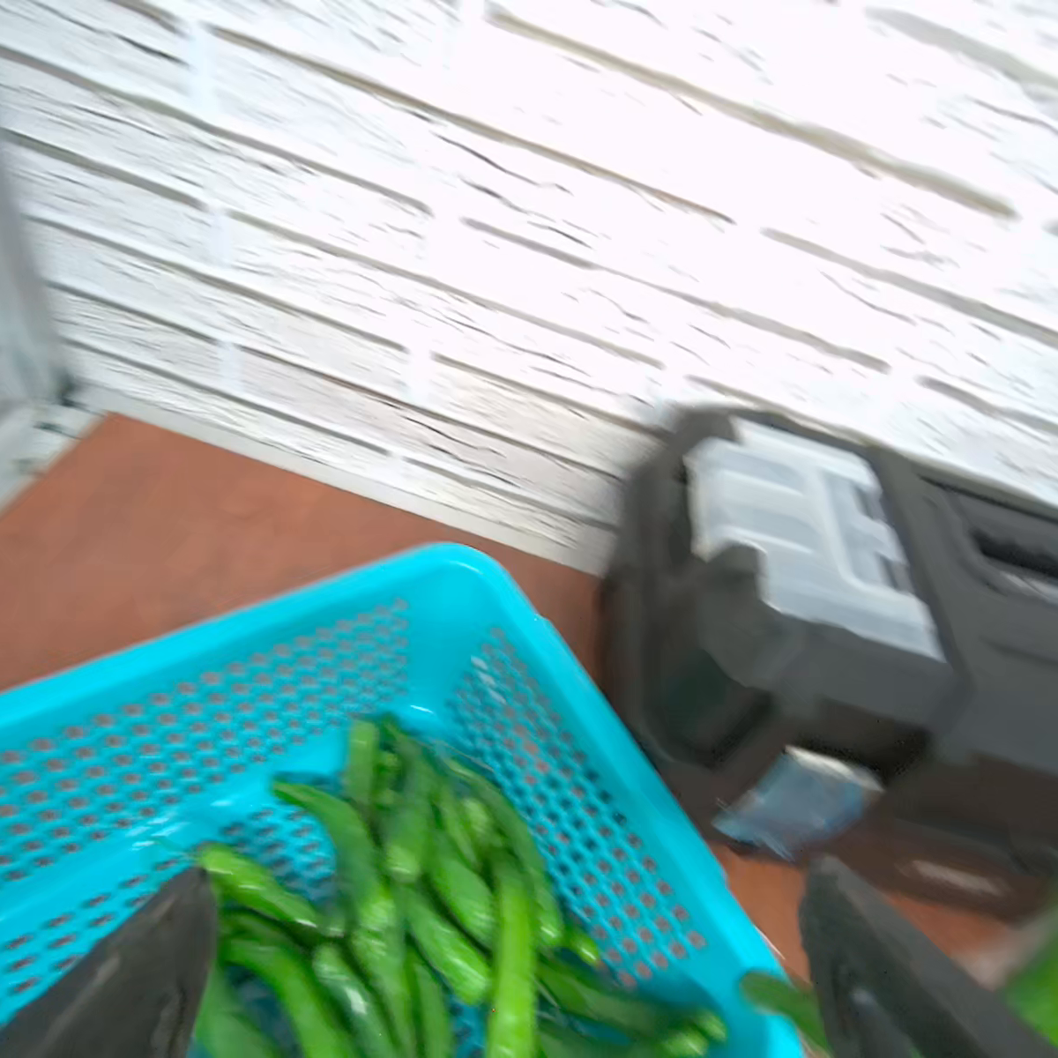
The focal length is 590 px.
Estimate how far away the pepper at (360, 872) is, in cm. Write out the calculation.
Physical size ≈ 8.6 cm
Edges: (303, 783), (393, 923)
Size in the image = √((393 − 303)² + (923 − 783)²) = 166 px
Depth = focal length × physical size ÷ size in the image = 590 × 8.6 ÷ 166 = 30.6 cm
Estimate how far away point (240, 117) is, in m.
0.357
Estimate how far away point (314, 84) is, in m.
0.338
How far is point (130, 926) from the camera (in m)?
0.078
